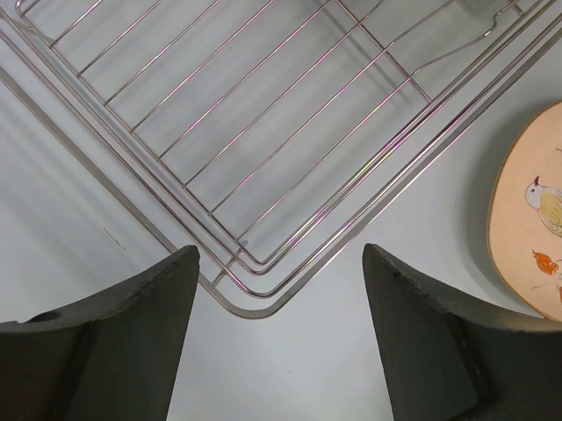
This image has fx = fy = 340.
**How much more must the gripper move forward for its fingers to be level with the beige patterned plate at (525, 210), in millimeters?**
103 mm

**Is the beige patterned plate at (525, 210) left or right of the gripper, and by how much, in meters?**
right: 0.211 m

